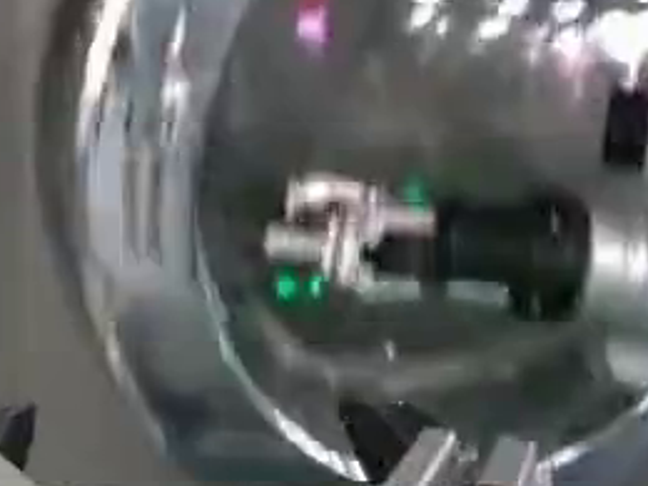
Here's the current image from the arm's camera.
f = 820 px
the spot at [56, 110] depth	51 centimeters.
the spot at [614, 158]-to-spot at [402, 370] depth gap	22 centimeters.
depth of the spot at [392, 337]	65 centimeters.
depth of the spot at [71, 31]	50 centimeters.
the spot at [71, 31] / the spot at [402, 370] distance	35 centimeters.
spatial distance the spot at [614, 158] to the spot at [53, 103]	33 centimeters.
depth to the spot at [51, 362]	57 centimeters.
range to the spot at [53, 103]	51 centimeters.
